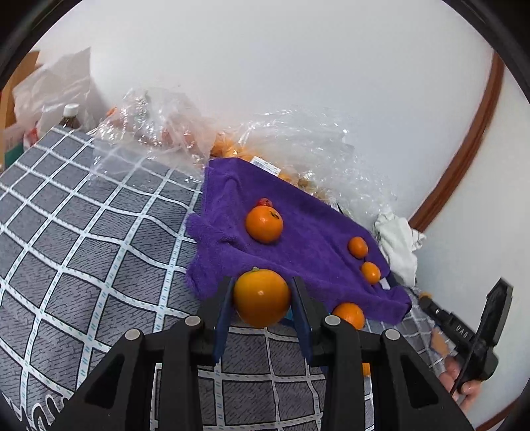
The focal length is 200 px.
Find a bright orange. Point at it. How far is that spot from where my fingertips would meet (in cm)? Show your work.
Where the fingertips would meet: at (261, 283), depth ≈ 13.1 cm
Bright orange: at (262, 297), depth ≈ 9.9 cm
Ahead = object depth - fingertip depth = 9.9 - 13.1 = -3.2 cm
Right of the fingertips ≈ 0.0 cm
Down from the fingertips ≈ -0.1 cm
Total distance = √(ahead² + right² + down²) = √((-3.2)² + 0.0² + (-0.1)²) = 3.2 cm
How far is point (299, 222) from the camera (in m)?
0.33
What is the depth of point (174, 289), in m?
0.14
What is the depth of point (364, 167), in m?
0.51
